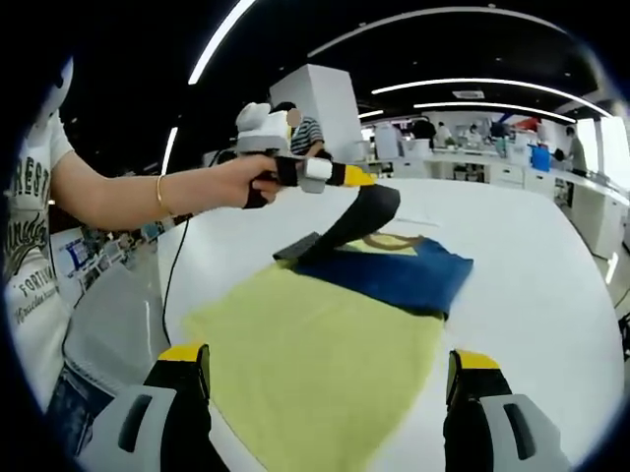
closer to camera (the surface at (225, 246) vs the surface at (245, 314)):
the surface at (245, 314)
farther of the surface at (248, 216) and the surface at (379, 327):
the surface at (248, 216)
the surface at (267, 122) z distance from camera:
210 mm
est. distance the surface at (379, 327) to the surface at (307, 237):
345 mm
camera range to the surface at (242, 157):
213 mm
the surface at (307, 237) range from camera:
533 mm
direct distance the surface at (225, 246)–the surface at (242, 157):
481 mm
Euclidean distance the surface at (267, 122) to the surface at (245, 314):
278 mm
